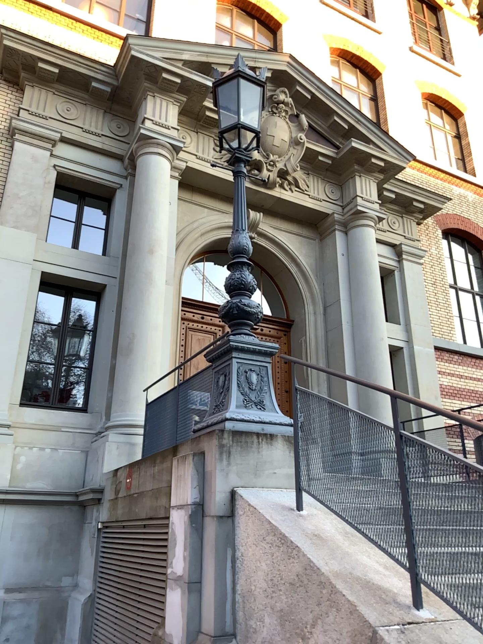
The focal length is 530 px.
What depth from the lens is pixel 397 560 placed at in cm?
255

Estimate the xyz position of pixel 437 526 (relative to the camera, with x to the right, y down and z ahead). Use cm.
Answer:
(85, 91, 231)

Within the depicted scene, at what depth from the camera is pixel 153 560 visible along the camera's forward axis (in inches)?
161

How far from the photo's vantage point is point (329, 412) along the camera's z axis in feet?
10.8

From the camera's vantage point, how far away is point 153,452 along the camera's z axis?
4.71 metres

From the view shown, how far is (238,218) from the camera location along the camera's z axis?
4707 millimetres

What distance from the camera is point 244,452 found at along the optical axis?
3701 mm

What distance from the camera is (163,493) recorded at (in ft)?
13.2

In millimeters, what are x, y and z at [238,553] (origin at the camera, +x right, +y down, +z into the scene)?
(-9, 1484, 3324)

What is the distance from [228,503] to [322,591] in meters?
1.05

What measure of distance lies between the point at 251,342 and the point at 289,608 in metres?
2.03

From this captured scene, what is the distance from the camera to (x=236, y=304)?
4527 mm

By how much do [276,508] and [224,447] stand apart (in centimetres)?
60

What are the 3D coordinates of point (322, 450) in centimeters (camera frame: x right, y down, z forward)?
(50, 83, 328)

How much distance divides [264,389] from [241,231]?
145cm

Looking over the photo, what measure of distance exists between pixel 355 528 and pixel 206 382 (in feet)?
6.10

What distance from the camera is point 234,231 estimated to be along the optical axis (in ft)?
15.5
